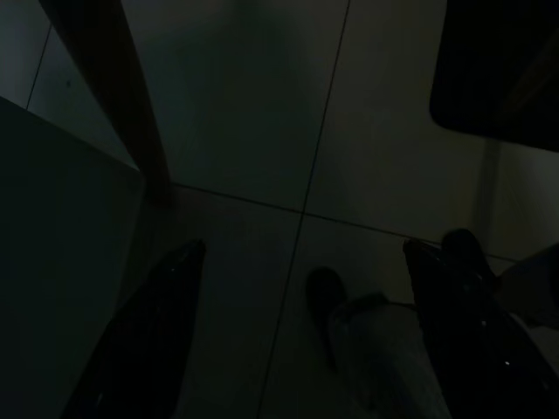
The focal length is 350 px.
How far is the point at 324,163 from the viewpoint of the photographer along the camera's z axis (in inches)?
25.72

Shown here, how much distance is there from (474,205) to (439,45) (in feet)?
1.049

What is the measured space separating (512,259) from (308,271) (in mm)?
373

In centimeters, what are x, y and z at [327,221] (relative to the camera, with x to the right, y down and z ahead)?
(8.5, 2.0, 64.2)

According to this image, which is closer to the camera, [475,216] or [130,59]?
[130,59]

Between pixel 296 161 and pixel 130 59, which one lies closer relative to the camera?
pixel 130 59

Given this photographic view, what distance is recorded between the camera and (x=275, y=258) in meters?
0.632

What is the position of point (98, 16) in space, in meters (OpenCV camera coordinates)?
(-0.119, -0.127, 0.226)

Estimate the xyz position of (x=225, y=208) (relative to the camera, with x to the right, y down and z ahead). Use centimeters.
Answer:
(-10.0, -0.4, 64.0)

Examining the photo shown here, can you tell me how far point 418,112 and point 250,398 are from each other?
606mm

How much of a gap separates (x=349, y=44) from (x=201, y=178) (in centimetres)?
38.8

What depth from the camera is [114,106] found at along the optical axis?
1.036ft

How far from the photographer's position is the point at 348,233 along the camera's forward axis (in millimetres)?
640

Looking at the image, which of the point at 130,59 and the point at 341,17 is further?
the point at 341,17

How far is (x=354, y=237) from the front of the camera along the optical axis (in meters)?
0.640

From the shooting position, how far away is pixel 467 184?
65.2 cm

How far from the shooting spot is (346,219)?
64.3 cm

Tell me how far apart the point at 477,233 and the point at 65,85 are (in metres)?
0.825

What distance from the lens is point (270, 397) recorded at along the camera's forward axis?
604mm

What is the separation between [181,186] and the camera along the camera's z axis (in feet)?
2.103

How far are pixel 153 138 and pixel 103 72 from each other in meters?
0.134
